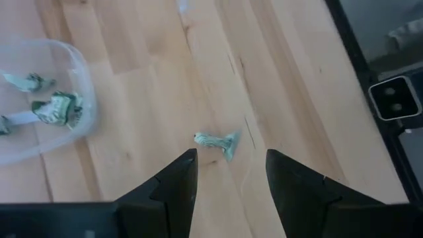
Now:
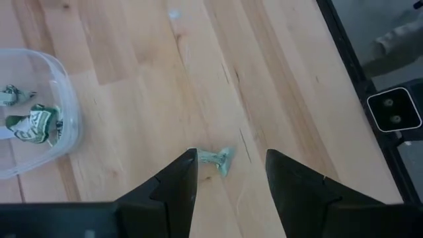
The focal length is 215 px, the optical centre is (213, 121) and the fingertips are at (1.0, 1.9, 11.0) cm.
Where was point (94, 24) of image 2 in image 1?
[109, 18]
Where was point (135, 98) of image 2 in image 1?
[146, 87]
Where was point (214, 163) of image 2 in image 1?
[220, 148]
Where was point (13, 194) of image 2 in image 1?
[37, 171]
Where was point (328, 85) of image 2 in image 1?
[331, 76]
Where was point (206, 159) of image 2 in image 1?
[212, 143]
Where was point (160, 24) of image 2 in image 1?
[169, 16]
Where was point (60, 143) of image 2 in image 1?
[78, 127]
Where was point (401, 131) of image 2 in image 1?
[402, 119]
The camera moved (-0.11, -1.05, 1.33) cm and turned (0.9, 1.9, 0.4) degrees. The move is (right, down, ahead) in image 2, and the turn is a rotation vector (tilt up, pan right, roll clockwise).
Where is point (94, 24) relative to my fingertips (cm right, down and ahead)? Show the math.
Match in image 1: (109, 18)
Lens distortion: small
Corrected for the turn = (109, 18) rotated by (-0.9, -1.9, -0.4) degrees = (100, 21)
Disparity in x = 100 − 94 = 6 px, too small to triangulate
Estimated depth ≈ 22.6 cm
Right of the camera = (x − centre x) × depth / focal length = (94 − 213) × 22.6 / 215 = -12.5 cm
Down from the camera = (y − centre y) × depth / focal length = (24 − 121) × 22.6 / 215 = -10.2 cm
From the fingertips = (right, down, depth) − fingertips = (-12.5, -10.2, 22.6) − (1.0, 1.9, 11.0) = (-13.5, -12.1, 11.6) cm
Would closing now pinch that exact spot? no
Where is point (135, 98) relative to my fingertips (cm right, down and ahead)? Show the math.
Match in image 1: (146, 87)
Lens distortion: small
Corrected for the turn = (146, 87) rotated by (-0.9, -1.9, -0.4) degrees = (138, 91)
Disparity in y = 91 − 98 = -7 px, too small to triangulate
Estimated depth ≈ 22.0 cm
Right of the camera = (x − centre x) × depth / focal length = (135 − 213) × 22.0 / 215 = -8.0 cm
Down from the camera = (y − centre y) × depth / focal length = (98 − 121) × 22.0 / 215 = -2.4 cm
From the fingertips = (right, down, depth) − fingertips = (-8.0, -2.4, 22.0) − (1.0, 1.9, 11.0) = (-9.0, -4.3, 11.0) cm
Would closing now pinch that exact spot? no
